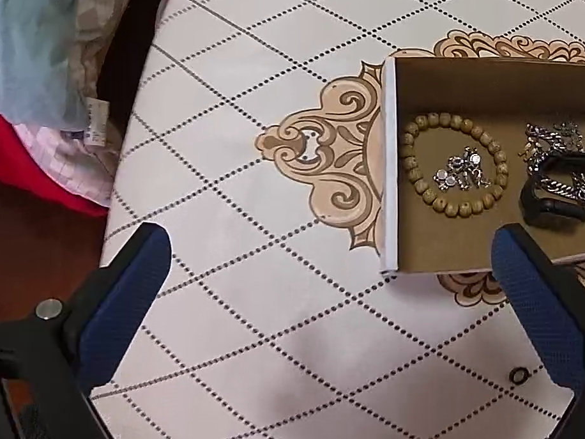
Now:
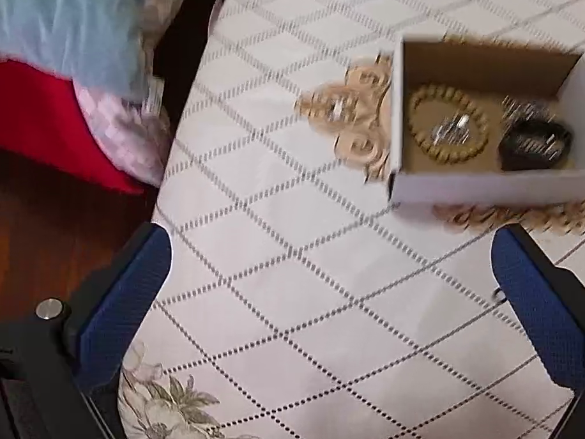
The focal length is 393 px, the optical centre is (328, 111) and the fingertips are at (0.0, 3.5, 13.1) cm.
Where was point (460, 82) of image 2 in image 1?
[470, 105]
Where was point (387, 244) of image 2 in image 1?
[381, 326]
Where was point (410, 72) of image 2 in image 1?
[405, 96]
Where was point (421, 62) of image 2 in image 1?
[420, 82]
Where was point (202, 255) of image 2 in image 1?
[158, 339]
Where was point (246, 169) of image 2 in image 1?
[201, 233]
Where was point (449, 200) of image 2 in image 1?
[458, 270]
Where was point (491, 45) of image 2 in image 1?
[508, 55]
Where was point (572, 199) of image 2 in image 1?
out of view
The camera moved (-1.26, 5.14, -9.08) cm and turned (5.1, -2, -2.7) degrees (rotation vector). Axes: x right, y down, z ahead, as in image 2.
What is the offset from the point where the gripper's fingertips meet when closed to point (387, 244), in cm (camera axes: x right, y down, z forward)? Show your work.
In image 1: (381, 326)
Lens distortion: too large to triangulate
Depth ~ 29.6 cm
Right of the camera ~ 4.7 cm
Down from the camera ~ 10.5 cm
Offset = (right, down, depth) - fingertips = (4.7, 10.5, 29.6) - (0.0, 3.5, 13.1) = (4.7, 7.0, 16.5) cm
Would closing now pinch that exact spot? no
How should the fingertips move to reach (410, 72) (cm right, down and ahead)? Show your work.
In image 1: (405, 96)
Lens distortion: small
Corrected for the turn = (405, 96) rotated by (-5.1, 2, 2.7) degrees = (419, 135)
Shift in y = 135 - 72 = 63 px
Pixels from centre = 135 - 111 = 24 px
Depth = (focal length * move down - pixels from centre * move ahead) / shift = (393 * 5.14 - 24 * (-9.08)) / 63 = (2020.02 - (-217.92)) / 63 = 2237.94 / 63 = 35.5 cm
Right of the camera = (x - centre x) * depth / focal length = (410 - 328) * 35.5 / 393 = 7.4 cm
Down from the camera = (y - centre y) * depth / focal length = (72 - 111) * 35.5 / 393 = -3.5 cm
Offset = (right, down, depth) - fingertips = (7.4, -3.5, 35.5) - (0.0, 3.5, 13.1) = (7.4, -7.0, 22.4) cm
Would closing now pinch that exact spot? no
